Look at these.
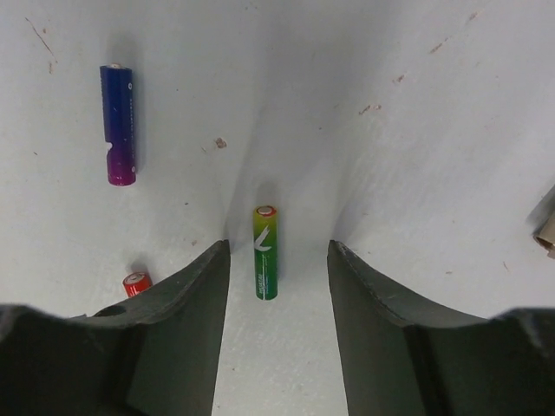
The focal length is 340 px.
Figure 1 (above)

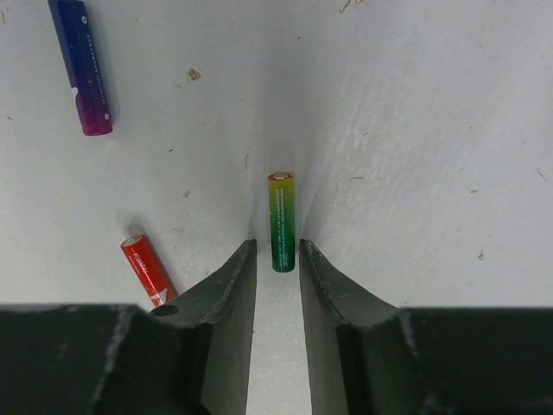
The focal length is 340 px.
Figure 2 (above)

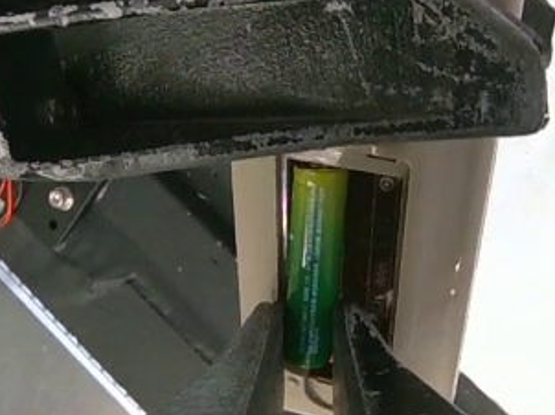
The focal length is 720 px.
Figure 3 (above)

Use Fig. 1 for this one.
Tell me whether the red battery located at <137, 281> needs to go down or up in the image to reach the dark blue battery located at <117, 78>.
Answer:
up
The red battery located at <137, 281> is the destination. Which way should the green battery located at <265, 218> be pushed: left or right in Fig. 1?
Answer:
left
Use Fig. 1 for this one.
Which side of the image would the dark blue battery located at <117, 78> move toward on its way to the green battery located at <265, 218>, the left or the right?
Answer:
right
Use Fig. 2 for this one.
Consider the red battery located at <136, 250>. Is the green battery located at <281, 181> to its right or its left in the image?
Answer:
right
